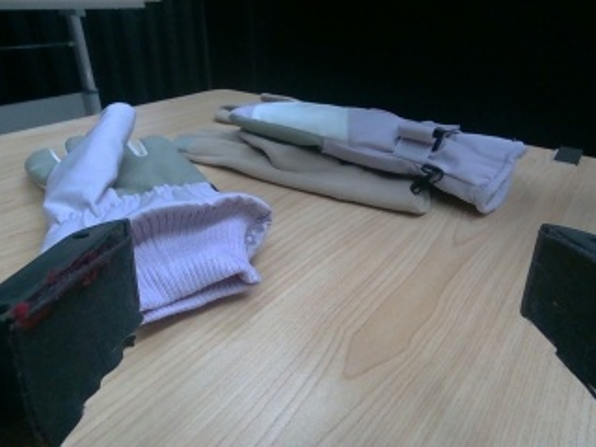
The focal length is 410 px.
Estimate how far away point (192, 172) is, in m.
0.291
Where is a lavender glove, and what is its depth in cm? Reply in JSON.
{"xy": [460, 162], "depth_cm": 28.4}
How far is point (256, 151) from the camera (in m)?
0.357
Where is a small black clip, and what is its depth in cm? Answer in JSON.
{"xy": [433, 174], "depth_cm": 28.6}
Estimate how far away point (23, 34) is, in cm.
149.7
